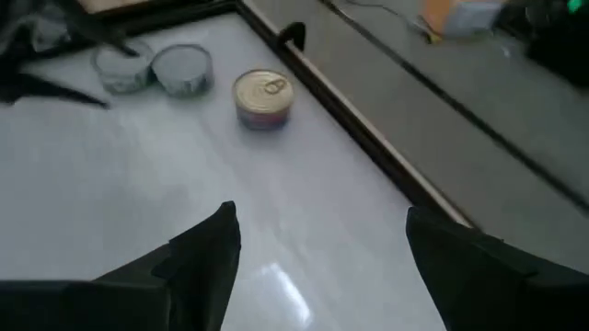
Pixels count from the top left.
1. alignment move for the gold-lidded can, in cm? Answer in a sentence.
Slide 6.0 cm left and 0.4 cm up.
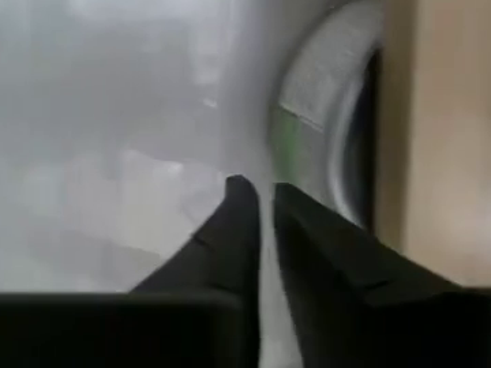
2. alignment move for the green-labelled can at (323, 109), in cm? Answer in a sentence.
Slide 1.7 cm right and 1.4 cm up.
